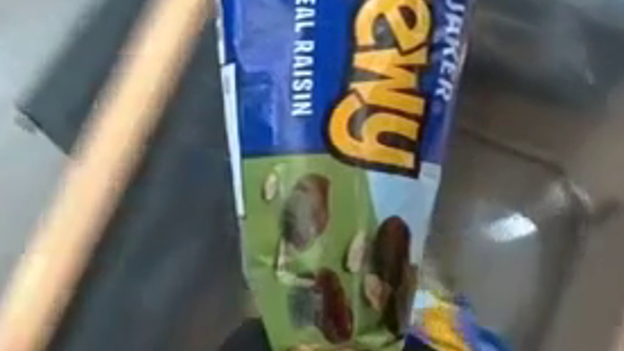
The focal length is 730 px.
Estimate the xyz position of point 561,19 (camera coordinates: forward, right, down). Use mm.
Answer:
(220, 72, -45)

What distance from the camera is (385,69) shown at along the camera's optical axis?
7.9 centimetres

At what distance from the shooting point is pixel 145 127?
290mm

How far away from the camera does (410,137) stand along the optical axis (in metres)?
0.080

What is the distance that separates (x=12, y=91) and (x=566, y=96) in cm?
119.6

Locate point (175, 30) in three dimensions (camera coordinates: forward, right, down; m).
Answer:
(0.306, -0.057, -0.060)

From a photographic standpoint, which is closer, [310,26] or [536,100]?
[310,26]

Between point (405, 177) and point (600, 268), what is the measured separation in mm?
223

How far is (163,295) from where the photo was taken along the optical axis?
27.7 cm

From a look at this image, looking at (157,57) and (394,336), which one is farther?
(157,57)

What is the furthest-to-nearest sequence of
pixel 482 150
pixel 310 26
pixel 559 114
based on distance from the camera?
pixel 482 150, pixel 559 114, pixel 310 26

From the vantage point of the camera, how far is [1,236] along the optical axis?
117.7cm

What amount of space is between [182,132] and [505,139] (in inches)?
4.99

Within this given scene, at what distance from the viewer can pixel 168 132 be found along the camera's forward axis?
0.290m

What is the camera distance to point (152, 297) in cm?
27.5

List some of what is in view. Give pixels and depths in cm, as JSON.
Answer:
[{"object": "blue-and-green shiny-wrapped granola bar", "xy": [344, 114], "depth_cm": 7.9}]

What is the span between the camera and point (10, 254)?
45.90 inches

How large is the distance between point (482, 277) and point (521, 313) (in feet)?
0.062
